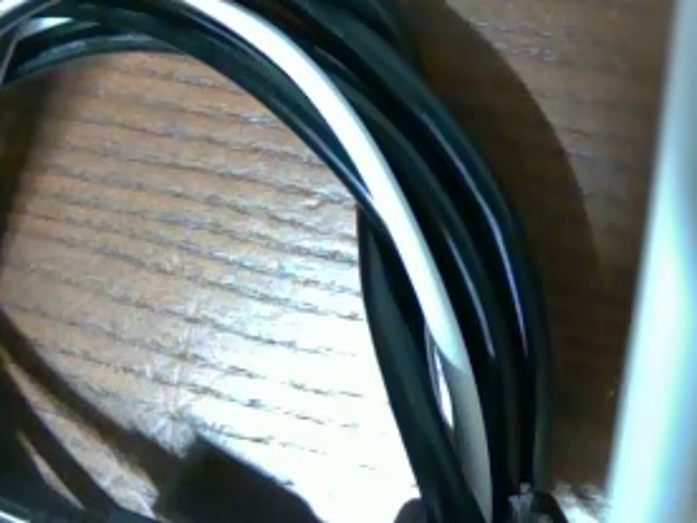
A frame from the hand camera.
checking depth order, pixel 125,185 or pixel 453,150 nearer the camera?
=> pixel 453,150
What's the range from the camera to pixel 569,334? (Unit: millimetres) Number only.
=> 99
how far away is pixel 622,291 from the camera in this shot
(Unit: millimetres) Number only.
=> 96
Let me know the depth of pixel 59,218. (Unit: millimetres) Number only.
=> 123
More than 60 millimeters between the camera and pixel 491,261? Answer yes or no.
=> yes
